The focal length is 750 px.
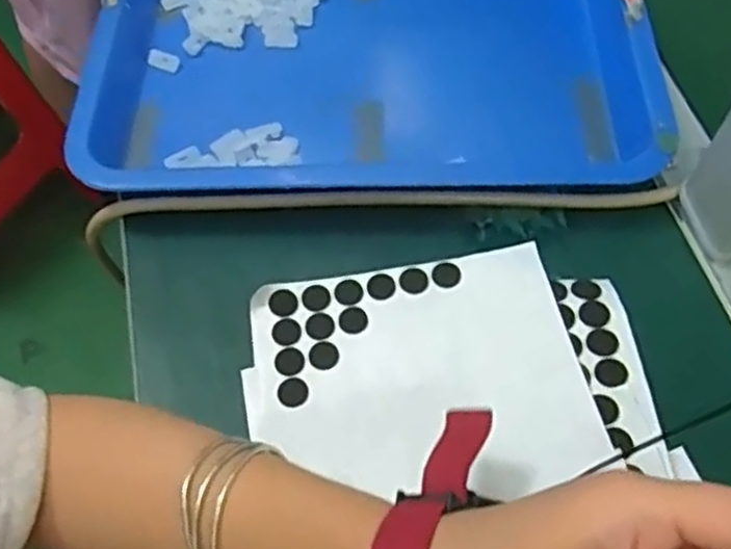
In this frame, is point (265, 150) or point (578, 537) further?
point (265, 150)

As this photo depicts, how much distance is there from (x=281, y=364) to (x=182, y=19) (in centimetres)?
25.8

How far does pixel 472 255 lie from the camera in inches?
15.52

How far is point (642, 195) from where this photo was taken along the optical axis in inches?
16.15

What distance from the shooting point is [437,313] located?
374 millimetres

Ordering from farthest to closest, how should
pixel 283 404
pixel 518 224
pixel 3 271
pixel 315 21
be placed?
pixel 3 271
pixel 315 21
pixel 518 224
pixel 283 404

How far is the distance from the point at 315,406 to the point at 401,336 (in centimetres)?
5.4

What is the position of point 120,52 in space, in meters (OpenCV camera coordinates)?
(-0.152, -0.137, 0.463)

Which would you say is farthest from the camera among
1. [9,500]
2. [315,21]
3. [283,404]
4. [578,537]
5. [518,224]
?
[315,21]

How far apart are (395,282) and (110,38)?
23.5 cm

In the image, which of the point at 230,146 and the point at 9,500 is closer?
the point at 9,500

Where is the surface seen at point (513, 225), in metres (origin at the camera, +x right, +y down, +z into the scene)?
(0.081, -0.027, 0.411)

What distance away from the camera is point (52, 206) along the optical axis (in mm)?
1208

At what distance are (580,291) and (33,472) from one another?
10.35 inches

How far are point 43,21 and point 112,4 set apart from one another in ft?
1.54

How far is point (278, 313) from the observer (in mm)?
381

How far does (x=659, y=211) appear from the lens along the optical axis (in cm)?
41.2

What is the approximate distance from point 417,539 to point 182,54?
0.35m

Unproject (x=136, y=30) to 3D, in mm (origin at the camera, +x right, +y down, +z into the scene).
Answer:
(-147, -157, 482)

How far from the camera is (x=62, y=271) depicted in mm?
1248

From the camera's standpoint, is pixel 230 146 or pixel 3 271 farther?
pixel 3 271

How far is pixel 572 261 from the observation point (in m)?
0.40

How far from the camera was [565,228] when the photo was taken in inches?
16.12
